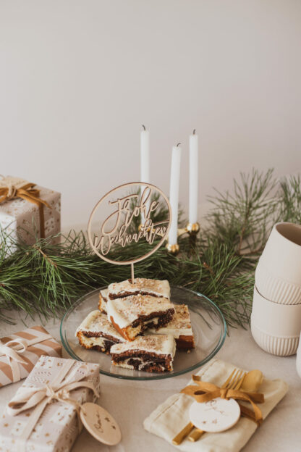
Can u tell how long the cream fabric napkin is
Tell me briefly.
0.2 m, roughly.
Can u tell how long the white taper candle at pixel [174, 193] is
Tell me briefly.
0.2 m, roughly.
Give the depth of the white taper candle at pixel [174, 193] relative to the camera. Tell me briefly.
It's roughly 1.4 m from the lens.
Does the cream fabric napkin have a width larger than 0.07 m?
Yes
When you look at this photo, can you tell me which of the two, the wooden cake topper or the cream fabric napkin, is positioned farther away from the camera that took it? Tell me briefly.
The more distant is the wooden cake topper.
